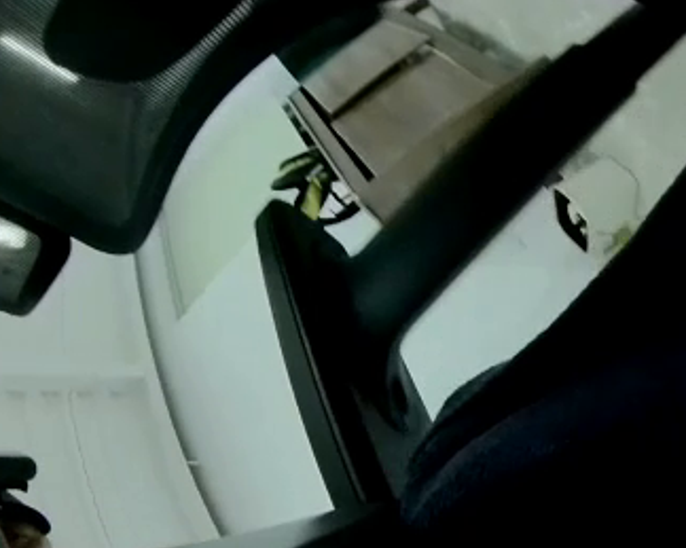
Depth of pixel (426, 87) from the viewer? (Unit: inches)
41.1
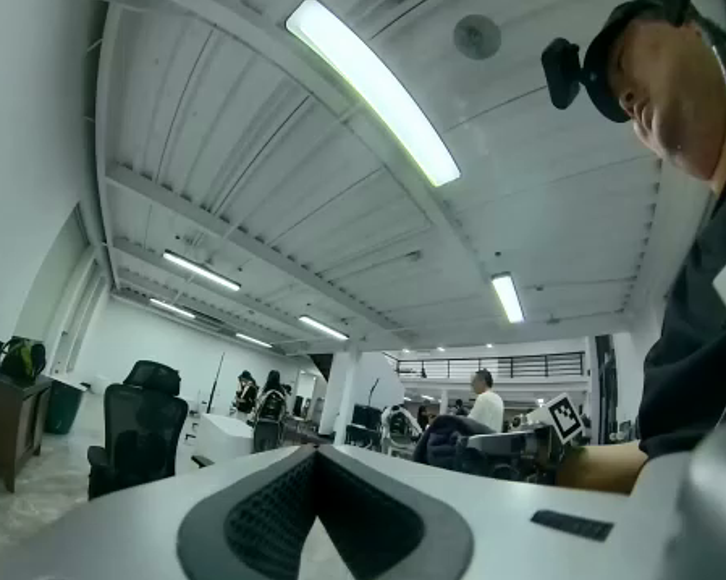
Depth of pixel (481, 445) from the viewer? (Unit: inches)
11.0
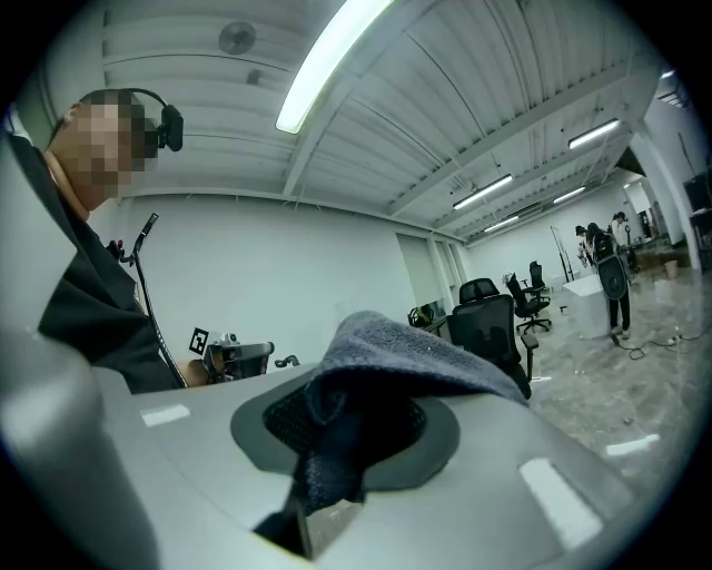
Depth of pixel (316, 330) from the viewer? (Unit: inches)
72.8
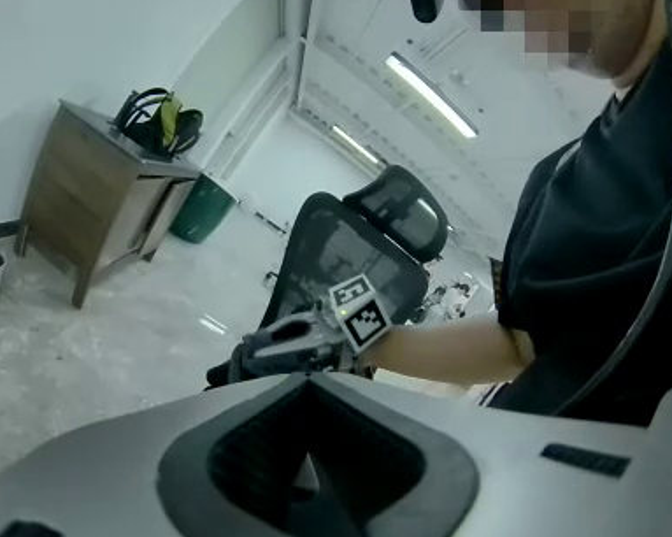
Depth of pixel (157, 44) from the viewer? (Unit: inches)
37.4
